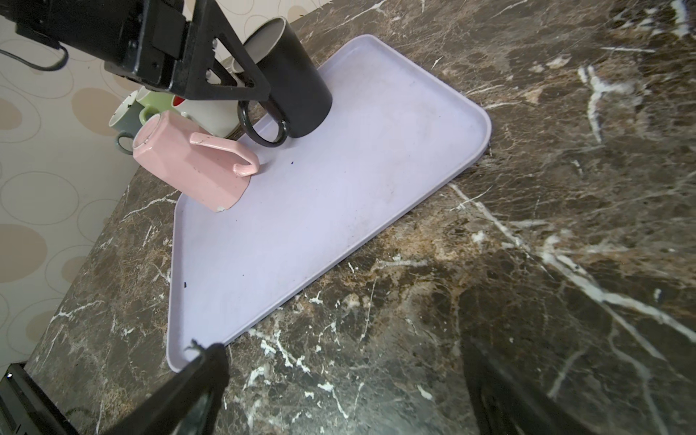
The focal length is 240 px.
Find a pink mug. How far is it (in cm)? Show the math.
Position in the image: (206, 165)
Opposite edges: (176, 188), (208, 133)
Span in pixels = √((208 − 176)² + (188 − 133)²) = 64 px
Physical span ≈ 7.4 cm
Distance = focal length × physical span ÷ span in pixels = 240 × 7.4 ÷ 64 = 27.8 cm
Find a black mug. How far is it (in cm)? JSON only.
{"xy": [298, 104], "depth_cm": 29.0}
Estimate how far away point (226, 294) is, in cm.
27.0
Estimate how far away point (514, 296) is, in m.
0.153
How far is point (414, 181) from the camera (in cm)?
21.8
